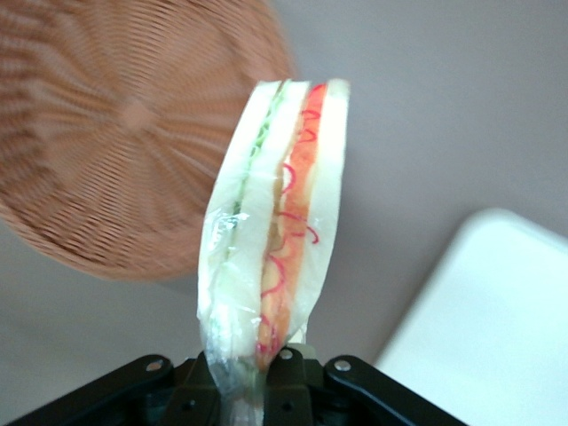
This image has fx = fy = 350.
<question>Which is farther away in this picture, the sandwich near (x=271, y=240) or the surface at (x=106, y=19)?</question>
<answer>The surface at (x=106, y=19).</answer>
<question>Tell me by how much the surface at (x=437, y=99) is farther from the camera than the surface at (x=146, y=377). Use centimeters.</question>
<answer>19.9 cm.</answer>
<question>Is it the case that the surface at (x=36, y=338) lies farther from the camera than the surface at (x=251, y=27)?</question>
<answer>Yes.</answer>
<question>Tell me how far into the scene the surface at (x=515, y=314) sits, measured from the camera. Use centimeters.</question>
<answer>33.6 cm.</answer>
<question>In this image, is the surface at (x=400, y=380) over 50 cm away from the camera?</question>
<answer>No.</answer>
